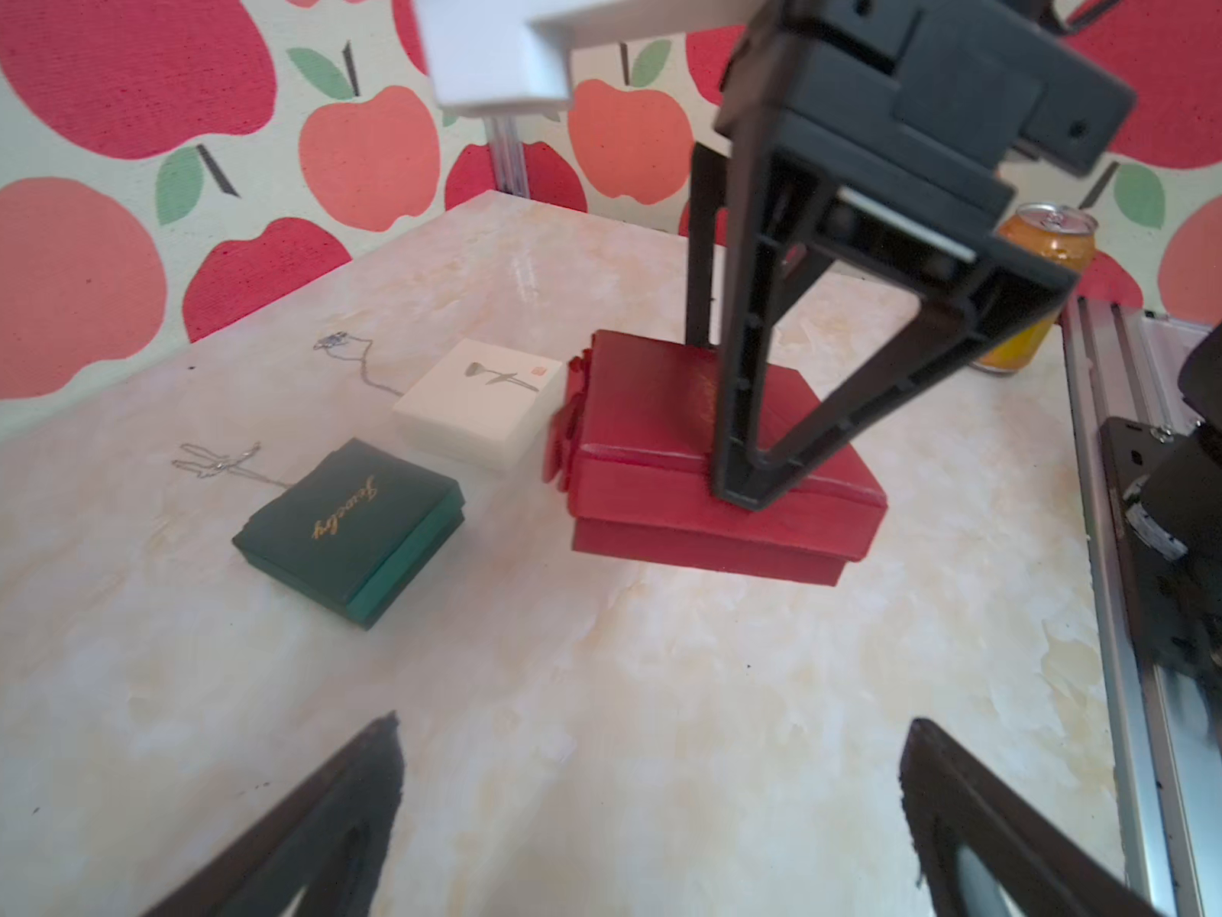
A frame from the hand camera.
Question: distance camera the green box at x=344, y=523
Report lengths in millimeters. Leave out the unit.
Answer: 282

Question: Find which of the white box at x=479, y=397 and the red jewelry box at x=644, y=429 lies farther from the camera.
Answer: white box

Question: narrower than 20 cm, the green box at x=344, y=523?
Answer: Yes

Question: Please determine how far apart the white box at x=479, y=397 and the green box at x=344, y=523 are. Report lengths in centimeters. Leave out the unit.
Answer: 11.5

